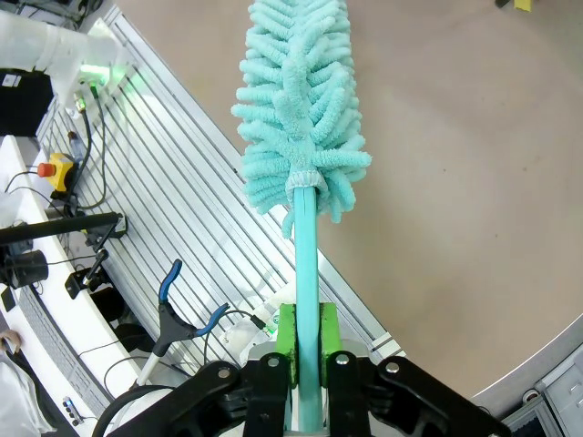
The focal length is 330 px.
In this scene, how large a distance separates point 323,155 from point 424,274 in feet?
0.977

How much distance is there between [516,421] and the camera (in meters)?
1.021

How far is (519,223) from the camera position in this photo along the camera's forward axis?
1.077 feet

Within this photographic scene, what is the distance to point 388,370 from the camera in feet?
0.310

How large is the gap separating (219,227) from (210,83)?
275mm

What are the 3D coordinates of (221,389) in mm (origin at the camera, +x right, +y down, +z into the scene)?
(-21, 51, 92)

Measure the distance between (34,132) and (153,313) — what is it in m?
1.914

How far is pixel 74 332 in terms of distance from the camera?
66.2 cm

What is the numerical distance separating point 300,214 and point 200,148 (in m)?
0.519

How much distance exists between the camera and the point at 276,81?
14.2cm

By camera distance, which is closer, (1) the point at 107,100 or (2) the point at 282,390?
(2) the point at 282,390

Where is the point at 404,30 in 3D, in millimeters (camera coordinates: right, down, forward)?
(143, -239, 337)

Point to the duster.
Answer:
(301, 109)

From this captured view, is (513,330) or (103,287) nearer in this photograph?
(513,330)

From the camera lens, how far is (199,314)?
2.137ft

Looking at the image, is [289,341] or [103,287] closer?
[289,341]

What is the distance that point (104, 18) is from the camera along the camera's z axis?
63.9cm

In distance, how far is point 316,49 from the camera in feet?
0.454
